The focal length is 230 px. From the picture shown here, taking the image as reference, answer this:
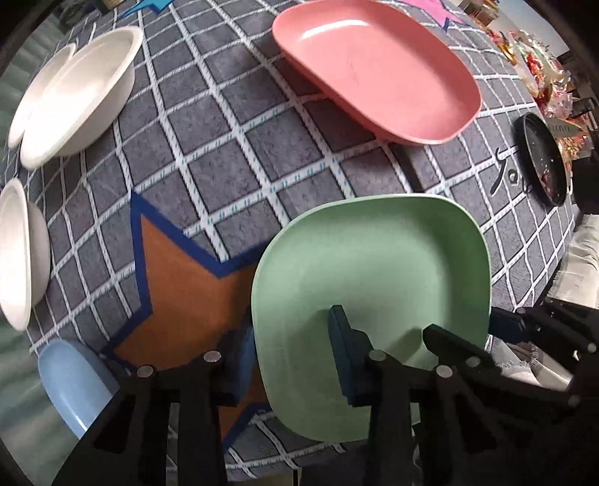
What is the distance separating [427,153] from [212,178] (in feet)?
0.494

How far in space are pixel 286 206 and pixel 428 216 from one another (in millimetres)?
86

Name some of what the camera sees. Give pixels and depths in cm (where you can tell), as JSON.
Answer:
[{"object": "orange star", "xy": [184, 292], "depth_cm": 12.0}, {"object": "blue plate", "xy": [71, 378]}, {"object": "green plate", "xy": [374, 262], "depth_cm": 12.7}, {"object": "pink plate", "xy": [374, 71], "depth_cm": 13.0}, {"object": "gray checked cloth", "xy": [232, 123], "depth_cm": 12.4}]

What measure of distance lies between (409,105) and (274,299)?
168 mm

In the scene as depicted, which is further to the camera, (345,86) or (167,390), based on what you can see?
(345,86)

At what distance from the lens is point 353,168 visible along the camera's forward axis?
0.433 feet

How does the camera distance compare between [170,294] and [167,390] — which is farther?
[170,294]

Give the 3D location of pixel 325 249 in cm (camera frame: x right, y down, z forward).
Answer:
(1.6, -0.2, 12.4)

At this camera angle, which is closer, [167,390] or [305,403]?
[167,390]

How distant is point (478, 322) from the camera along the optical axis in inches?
4.37

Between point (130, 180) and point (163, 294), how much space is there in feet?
0.254

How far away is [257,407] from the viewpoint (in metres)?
0.127

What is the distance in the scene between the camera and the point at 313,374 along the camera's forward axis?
0.125 meters

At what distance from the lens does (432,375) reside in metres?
0.065

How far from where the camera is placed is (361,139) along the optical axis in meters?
0.132

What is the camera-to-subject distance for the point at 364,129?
0.435 feet

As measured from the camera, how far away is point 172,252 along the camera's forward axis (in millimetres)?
120

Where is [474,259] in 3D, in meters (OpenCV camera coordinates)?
(0.117, 0.004, 0.117)
